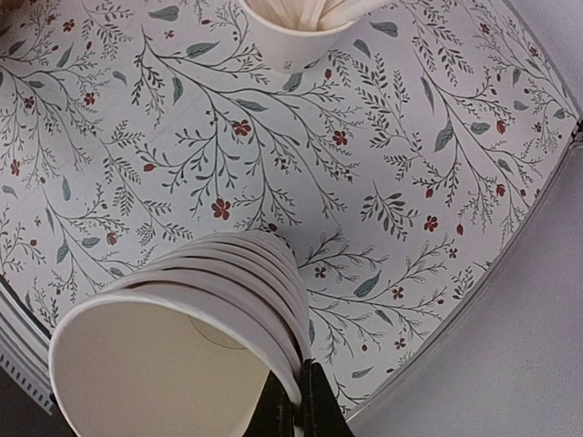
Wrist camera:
[request] Find which of the spot at pixel [314, 196] and the spot at pixel [200, 399] lies farther from the camera.
1) the spot at pixel [314, 196]
2) the spot at pixel [200, 399]
[reply] 1
[request] Compute the depth of the top cup seen at [137, 364] in camera coordinates.
1) 0.103 m
2) 0.060 m
[reply] 1
[request] Which of the spot at pixel [474, 329] and the spot at pixel [129, 329] is at the front, depth-wise?
1) the spot at pixel [129, 329]
2) the spot at pixel [474, 329]
[reply] 1
[request] Give me the direct distance from the top cup seen at [137, 364] to the spot at pixel [43, 344].
1) 0.042 m
2) 0.307 m
3) 0.158 m
4) 0.082 m
[reply] 2
